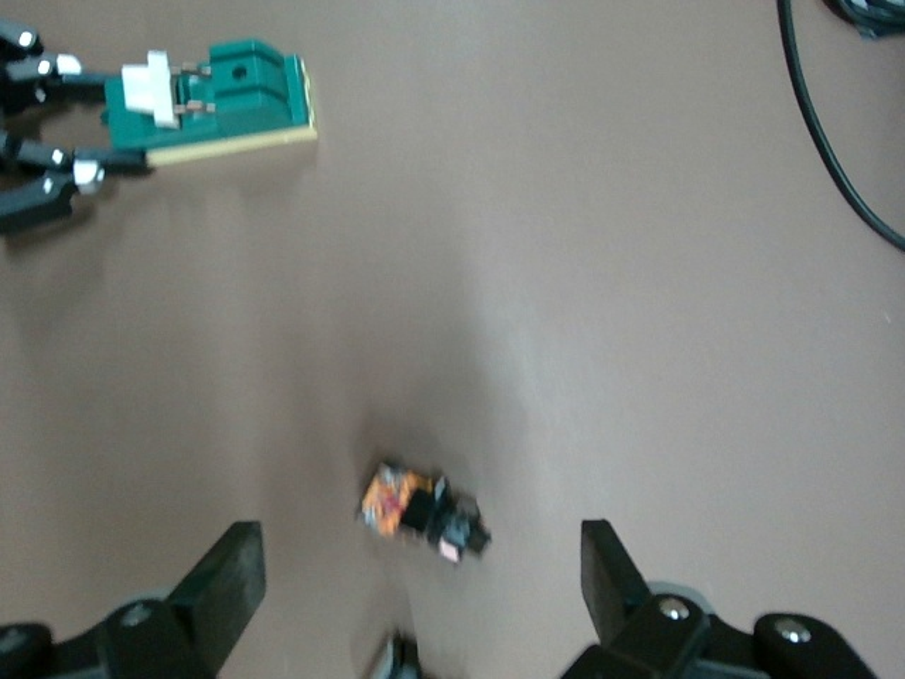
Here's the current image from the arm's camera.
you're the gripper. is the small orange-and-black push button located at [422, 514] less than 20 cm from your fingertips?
Yes
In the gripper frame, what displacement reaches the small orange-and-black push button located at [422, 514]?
Left 0.7 cm, down 5.5 cm, forward 14.1 cm
